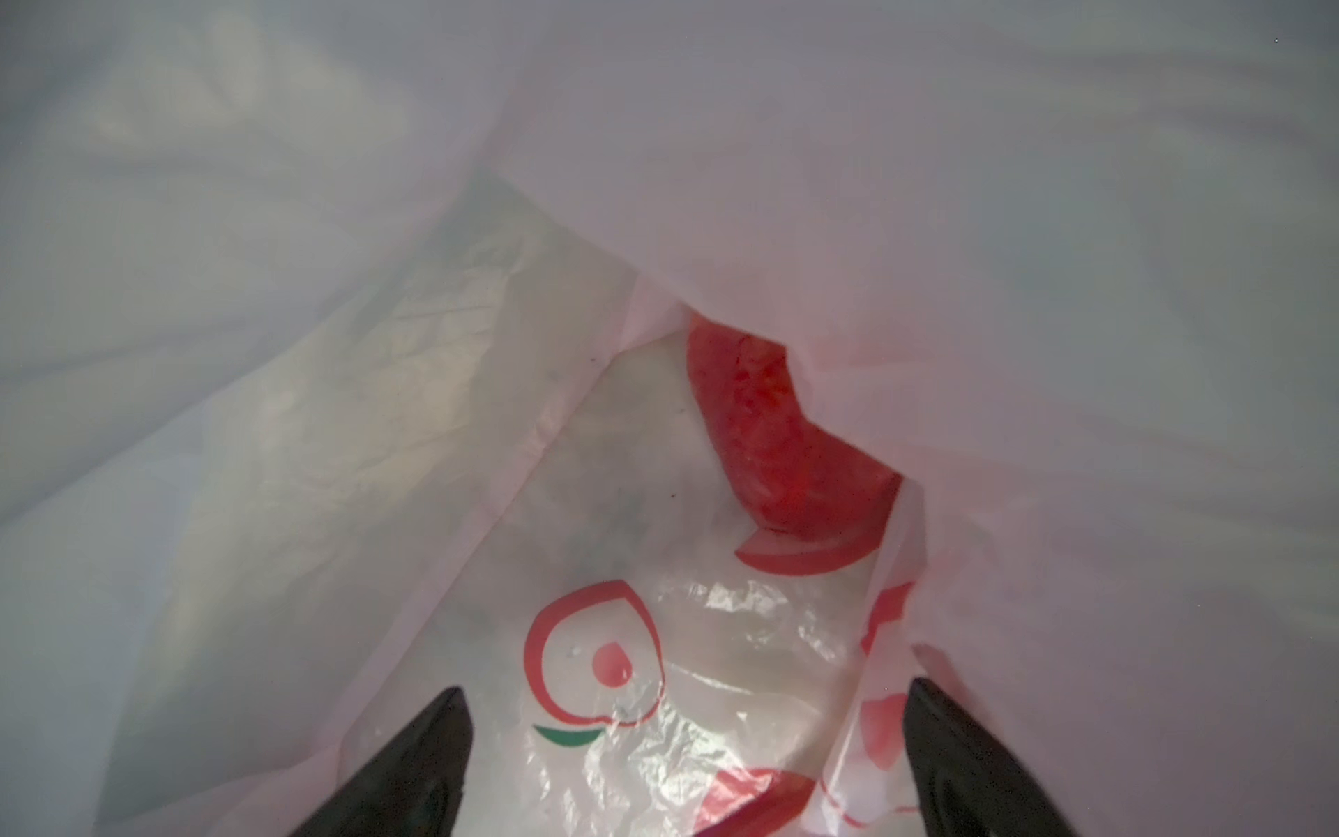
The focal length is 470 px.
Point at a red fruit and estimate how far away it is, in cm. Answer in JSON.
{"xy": [806, 483], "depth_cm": 13.5}
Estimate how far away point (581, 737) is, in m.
0.153
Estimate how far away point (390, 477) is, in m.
0.167
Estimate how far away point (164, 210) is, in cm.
19.0
